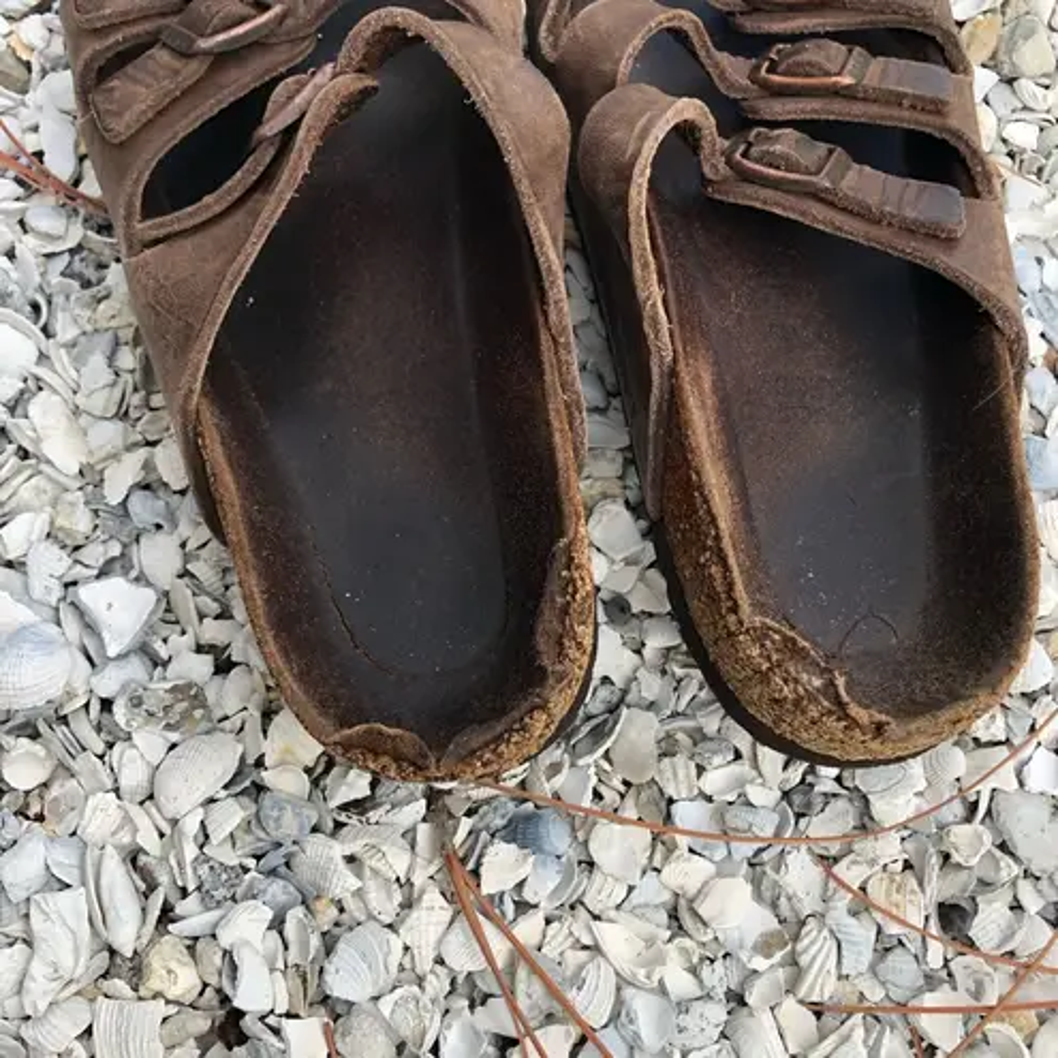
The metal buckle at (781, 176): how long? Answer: 2.7 cm
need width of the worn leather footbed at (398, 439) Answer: 8.6 cm
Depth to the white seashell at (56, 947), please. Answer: 51.8 cm
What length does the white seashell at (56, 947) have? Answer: 3.1 cm
